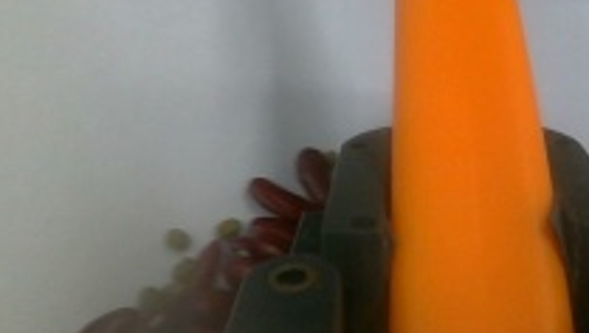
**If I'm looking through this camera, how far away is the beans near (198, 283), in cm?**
The camera is 13.7 centimetres from the beans near (198, 283).

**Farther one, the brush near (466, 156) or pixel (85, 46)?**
The farther one is pixel (85, 46).

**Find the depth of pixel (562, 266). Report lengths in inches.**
It's 3.0 inches away.

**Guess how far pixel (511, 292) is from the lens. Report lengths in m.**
Close to 0.072 metres.

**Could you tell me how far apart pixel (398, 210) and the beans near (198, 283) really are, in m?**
Straight line: 0.065 metres.

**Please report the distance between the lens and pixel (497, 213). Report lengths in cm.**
Roughly 7.8 centimetres.

